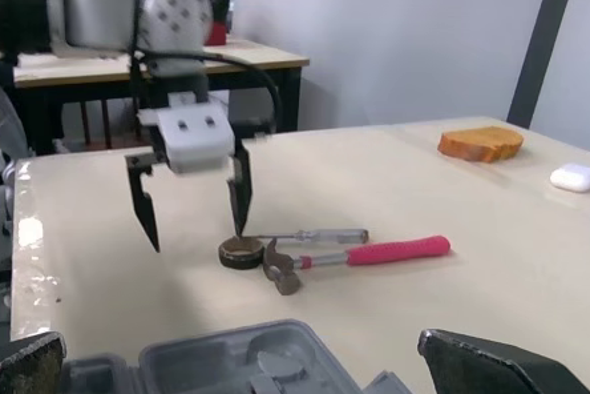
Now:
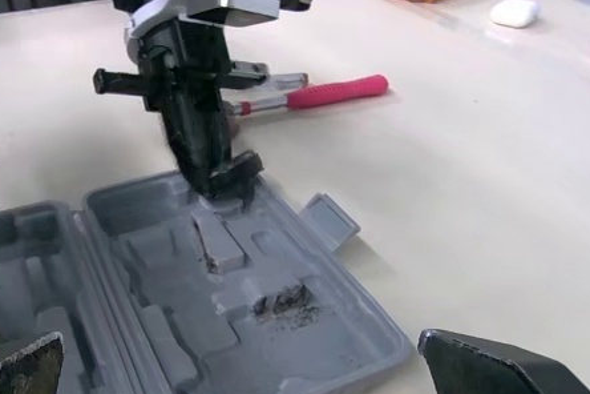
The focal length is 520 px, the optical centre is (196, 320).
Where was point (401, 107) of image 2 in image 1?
[465, 269]
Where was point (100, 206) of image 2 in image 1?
[156, 362]
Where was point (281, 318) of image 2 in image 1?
out of view
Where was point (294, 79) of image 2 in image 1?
[354, 234]
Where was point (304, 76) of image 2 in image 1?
[365, 232]
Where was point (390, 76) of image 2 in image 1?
[451, 238]
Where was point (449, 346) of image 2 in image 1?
on the gripper
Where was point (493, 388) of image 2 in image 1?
on the gripper
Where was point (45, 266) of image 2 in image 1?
out of view
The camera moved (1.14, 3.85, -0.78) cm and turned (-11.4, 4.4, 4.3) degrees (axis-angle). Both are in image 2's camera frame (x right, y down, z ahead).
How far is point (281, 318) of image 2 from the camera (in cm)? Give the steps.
Match in image 1: out of view, so can't triangulate
Depth by eye ≈ 28.4 cm
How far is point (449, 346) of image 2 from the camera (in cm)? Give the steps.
Match in image 1: it moves with the camera, so can't triangulate
Depth by eye ≈ 9.2 cm
